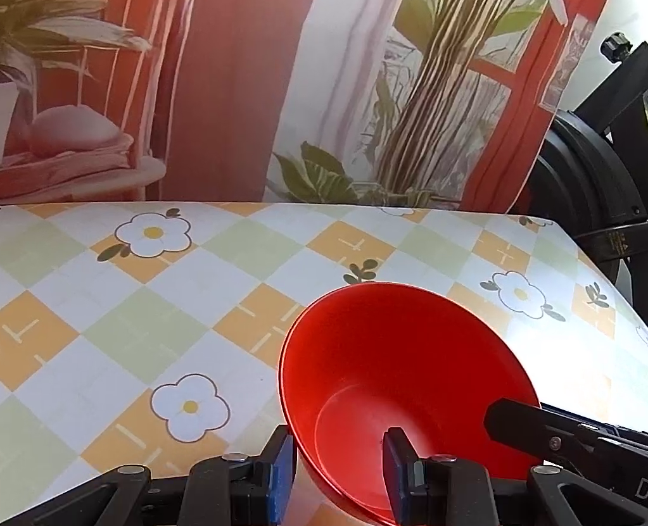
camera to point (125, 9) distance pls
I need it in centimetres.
about 33.0 centimetres
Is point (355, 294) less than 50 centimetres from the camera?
yes
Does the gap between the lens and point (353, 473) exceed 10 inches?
no
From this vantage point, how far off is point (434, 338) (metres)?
about 0.214 metres
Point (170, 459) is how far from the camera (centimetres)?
about 21.6 centimetres
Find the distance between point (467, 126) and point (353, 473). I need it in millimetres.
about 498 millimetres
